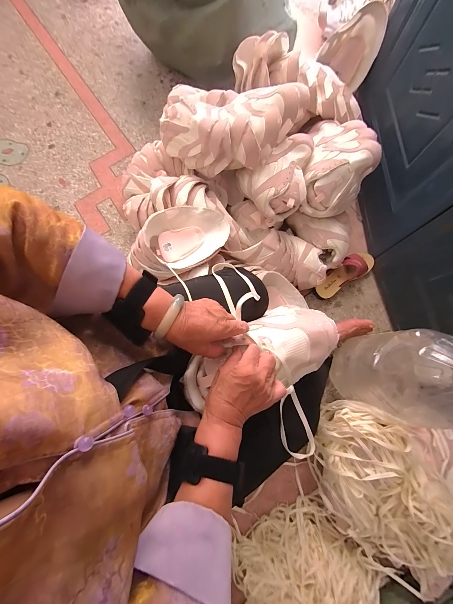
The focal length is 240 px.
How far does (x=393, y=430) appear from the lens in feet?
1.781

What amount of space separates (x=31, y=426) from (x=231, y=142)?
0.667 metres

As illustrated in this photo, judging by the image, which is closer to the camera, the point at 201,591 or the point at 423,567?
the point at 201,591

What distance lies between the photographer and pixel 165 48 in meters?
0.840

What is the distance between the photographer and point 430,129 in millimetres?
583

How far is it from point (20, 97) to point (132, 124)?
483 mm

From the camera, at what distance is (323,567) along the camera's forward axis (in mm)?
582

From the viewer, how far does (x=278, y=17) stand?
807 mm

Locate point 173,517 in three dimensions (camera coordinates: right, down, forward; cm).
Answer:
(-5.2, 20.9, 23.6)

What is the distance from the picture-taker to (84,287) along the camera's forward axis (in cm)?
26.0

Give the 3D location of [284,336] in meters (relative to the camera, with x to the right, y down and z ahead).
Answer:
(0.093, 0.055, 0.388)

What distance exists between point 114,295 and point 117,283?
1.4 cm

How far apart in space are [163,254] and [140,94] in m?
0.845

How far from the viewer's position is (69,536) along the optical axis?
161 millimetres

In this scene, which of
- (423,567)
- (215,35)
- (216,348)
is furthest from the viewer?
(215,35)

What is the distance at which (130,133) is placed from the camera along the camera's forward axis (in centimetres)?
96.6

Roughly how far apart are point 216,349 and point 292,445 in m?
0.219

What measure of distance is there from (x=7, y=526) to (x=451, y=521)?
0.764m

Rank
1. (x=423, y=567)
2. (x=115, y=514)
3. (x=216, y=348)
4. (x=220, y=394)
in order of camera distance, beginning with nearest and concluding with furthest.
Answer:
(x=115, y=514)
(x=220, y=394)
(x=216, y=348)
(x=423, y=567)

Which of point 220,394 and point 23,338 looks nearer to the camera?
point 23,338

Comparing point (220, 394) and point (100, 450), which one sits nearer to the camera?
point (100, 450)

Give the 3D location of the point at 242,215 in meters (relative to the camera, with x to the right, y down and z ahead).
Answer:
(0.051, -0.280, 0.785)

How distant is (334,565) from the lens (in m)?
0.588
